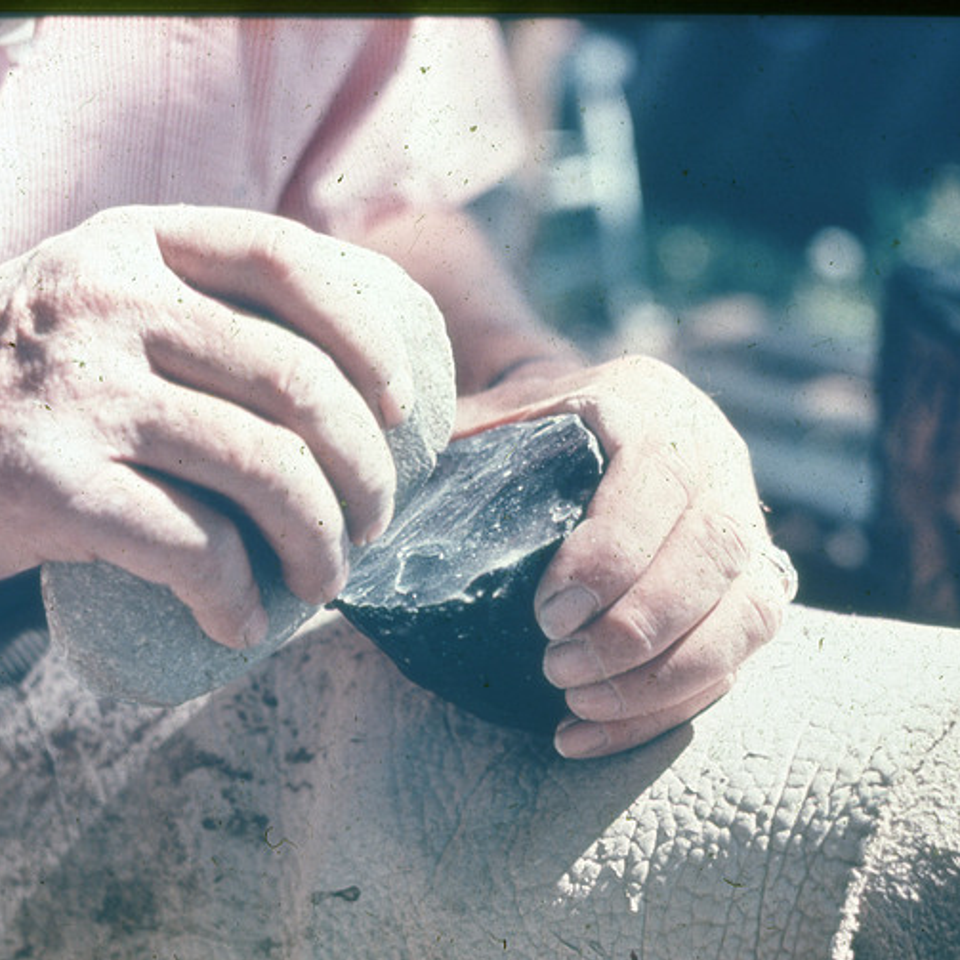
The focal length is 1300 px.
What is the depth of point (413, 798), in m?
0.351
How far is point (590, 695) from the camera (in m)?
0.331
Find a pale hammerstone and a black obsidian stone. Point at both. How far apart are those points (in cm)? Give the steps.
Pale hammerstone: at (165, 628), depth ≈ 31.8 cm
Black obsidian stone: at (480, 569), depth ≈ 32.7 cm
Difference across the image ≈ 8.0 cm
Depth difference = 32.7 − 31.8 = 0.9 cm
Total distance = √(difference across the image² + depth difference²) = √(8.0² + 0.9²) = 8.1 cm
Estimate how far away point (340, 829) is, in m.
0.351
